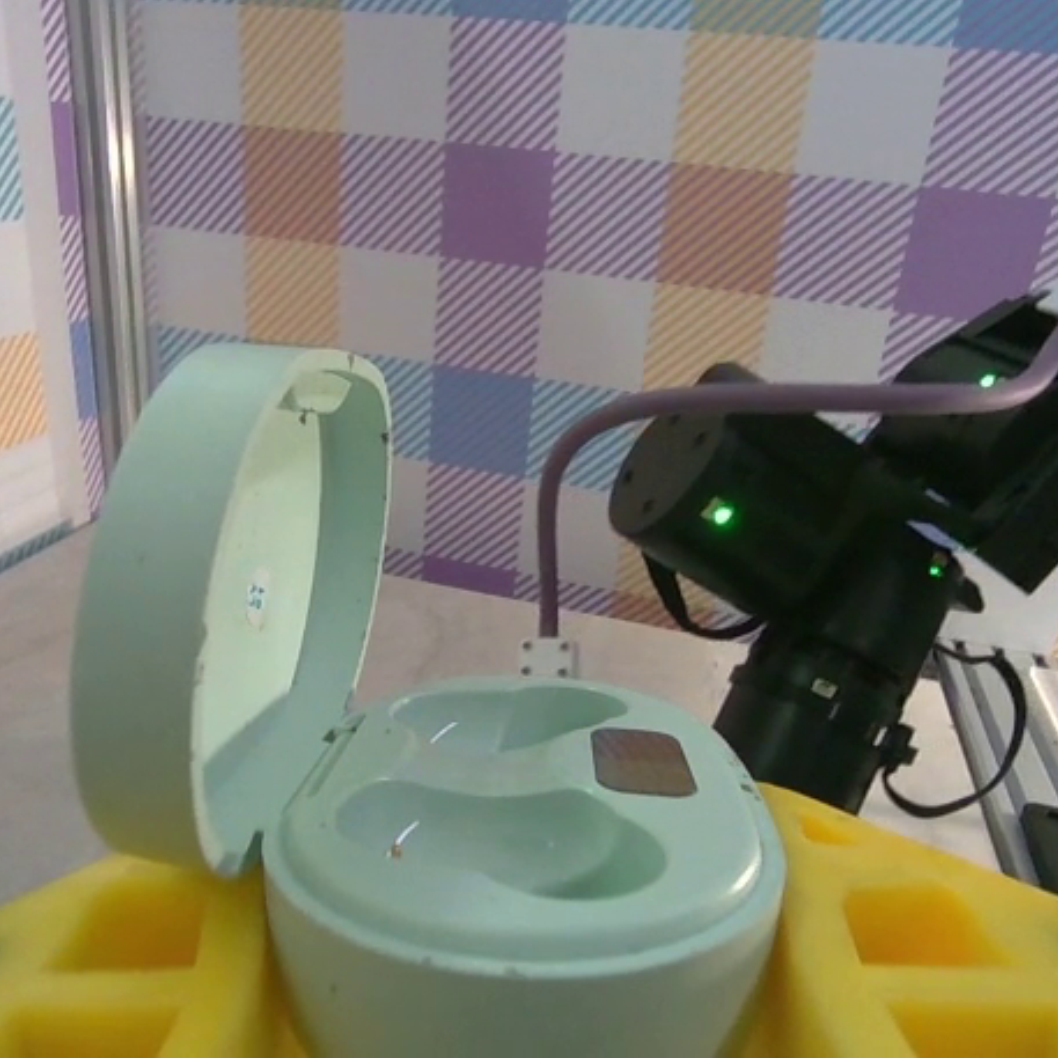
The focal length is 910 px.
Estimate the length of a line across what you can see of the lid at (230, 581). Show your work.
Physical size ≈ 3.7 cm
Opposite edges: (172, 861), (280, 349)
Apparent size = √((280 - 172)² + (861 - 349)²) = 523 px
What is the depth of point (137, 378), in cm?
82.6
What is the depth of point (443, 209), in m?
0.725
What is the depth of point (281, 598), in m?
0.093
